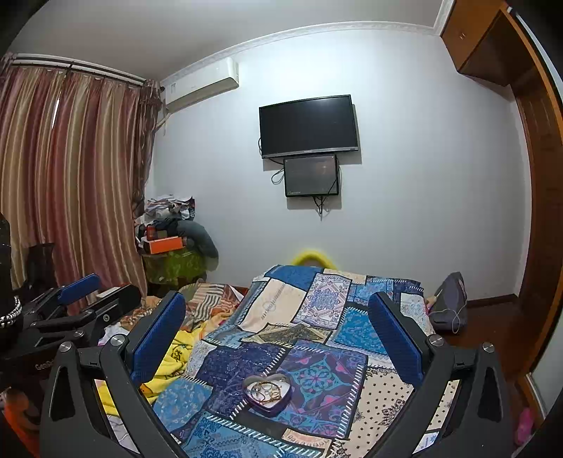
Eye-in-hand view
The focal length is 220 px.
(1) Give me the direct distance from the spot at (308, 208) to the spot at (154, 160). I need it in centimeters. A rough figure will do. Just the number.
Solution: 182
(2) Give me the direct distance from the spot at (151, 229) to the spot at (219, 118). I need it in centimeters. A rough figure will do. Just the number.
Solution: 117
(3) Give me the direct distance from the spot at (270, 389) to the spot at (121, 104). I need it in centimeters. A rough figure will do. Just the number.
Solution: 260
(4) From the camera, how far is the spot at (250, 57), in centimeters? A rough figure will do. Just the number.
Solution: 156
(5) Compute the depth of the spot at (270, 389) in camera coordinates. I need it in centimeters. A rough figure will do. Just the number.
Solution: 36
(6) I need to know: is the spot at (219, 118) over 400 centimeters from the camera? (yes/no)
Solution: No
